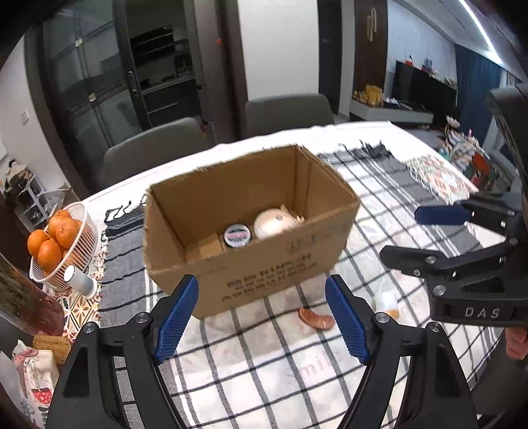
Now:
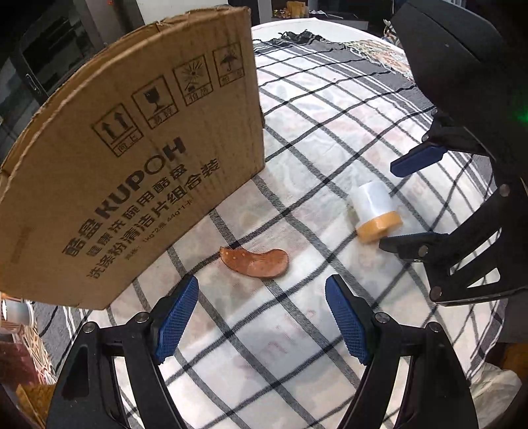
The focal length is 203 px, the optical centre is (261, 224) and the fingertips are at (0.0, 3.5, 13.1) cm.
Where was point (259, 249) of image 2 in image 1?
[319, 313]
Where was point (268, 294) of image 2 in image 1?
[317, 338]
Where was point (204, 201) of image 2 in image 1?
[295, 278]
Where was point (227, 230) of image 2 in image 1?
[304, 298]
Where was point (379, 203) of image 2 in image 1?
[391, 303]
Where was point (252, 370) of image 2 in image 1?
[293, 378]
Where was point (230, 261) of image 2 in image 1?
[303, 316]
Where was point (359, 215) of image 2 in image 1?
[376, 308]
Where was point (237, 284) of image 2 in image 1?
[301, 328]
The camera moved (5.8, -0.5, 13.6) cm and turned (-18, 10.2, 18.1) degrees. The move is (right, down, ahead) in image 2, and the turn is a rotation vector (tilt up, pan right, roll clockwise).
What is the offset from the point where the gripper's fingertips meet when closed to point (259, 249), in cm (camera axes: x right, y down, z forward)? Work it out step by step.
Match in image 1: (319, 313)
Lens distortion: too large to triangulate
Estimated depth ≈ 16.9 cm
Right of the camera = (x − centre x) × depth ÷ focal length = (259 − 261) × 16.9 ÷ 203 = -0.2 cm
Down from the camera = (y − centre y) × depth ÷ focal length = (249 − 224) × 16.9 ÷ 203 = 2.1 cm
Offset = (right, down, depth) − fingertips = (-0.2, 2.1, 16.9) − (0.0, 3.5, 13.1) = (-0.2, -1.4, 3.8) cm
Would the fingertips close on that exact spot? no
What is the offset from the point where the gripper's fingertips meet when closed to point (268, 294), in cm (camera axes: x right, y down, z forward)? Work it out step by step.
Match in image 1: (317, 338)
Lens distortion: too large to triangulate
Estimated depth ≈ 15.6 cm
Right of the camera ≈ 0.6 cm
Down from the camera ≈ 5.6 cm
Offset = (right, down, depth) − fingertips = (0.6, 5.6, 15.6) − (0.0, 3.5, 13.1) = (0.6, 2.1, 2.5) cm
Would the fingertips close on that exact spot? no
